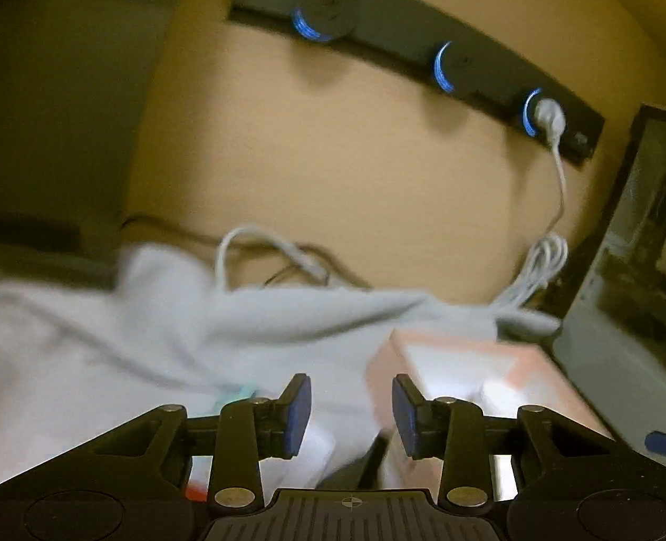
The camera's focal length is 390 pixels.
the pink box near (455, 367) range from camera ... 39 cm.
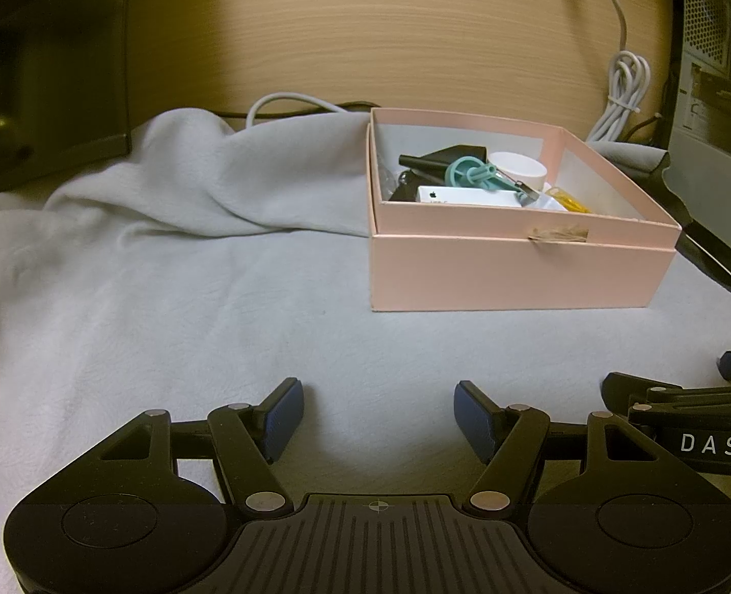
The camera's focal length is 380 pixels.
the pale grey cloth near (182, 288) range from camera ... 23 cm.
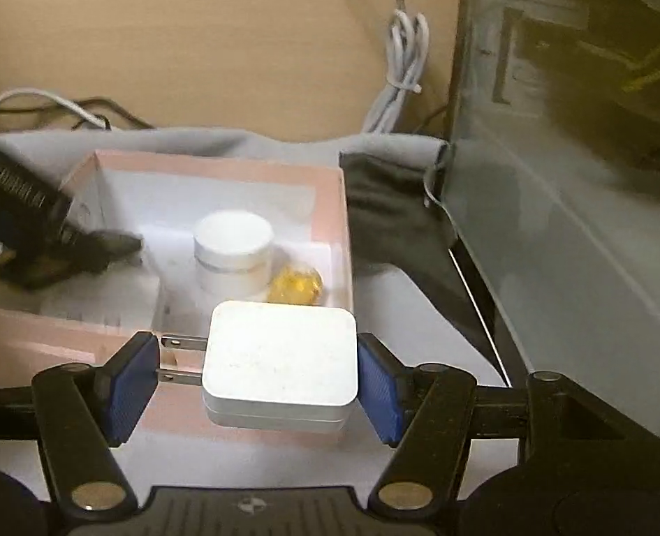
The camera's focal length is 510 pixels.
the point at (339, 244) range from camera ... 33 cm.
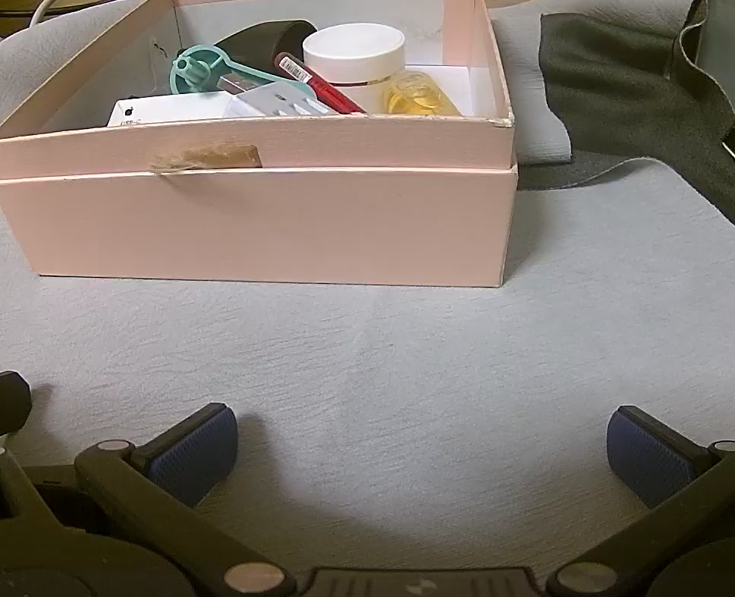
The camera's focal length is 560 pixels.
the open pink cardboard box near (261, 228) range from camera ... 19 cm.
